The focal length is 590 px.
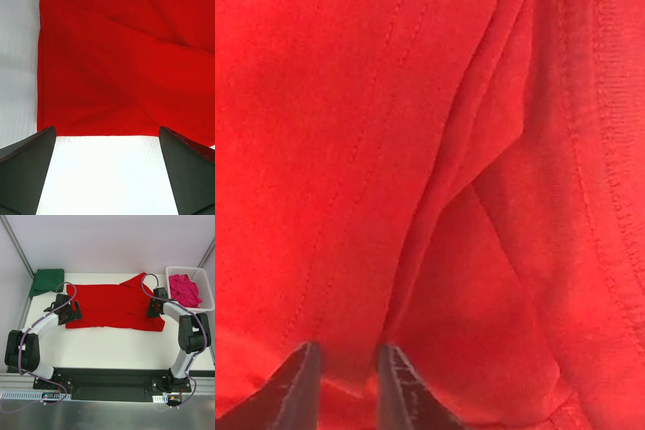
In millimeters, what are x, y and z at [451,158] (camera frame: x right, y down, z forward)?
(6, -13, 139)

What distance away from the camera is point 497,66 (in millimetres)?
138

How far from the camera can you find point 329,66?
0.14 metres

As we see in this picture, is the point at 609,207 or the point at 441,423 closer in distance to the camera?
the point at 441,423

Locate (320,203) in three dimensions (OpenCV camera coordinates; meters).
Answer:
(-0.027, -0.003, 0.144)

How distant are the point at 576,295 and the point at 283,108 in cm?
8.7

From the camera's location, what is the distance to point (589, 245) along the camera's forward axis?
0.15 metres

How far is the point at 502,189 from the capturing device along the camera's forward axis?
144mm

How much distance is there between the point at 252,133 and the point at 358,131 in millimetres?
28

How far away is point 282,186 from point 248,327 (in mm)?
41

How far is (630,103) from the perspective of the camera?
0.14 meters

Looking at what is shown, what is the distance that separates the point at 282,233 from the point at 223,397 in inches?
2.17

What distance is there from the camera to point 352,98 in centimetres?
13.8

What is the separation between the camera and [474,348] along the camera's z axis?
0.487ft

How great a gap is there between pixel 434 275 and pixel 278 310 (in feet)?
0.14

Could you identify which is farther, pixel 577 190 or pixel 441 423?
pixel 577 190

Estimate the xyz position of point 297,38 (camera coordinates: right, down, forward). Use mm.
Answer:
(-30, -41, 136)

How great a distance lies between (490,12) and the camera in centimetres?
13.4

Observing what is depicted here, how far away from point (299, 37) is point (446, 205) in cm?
5.3

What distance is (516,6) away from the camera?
134mm

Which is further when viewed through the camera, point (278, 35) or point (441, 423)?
point (278, 35)
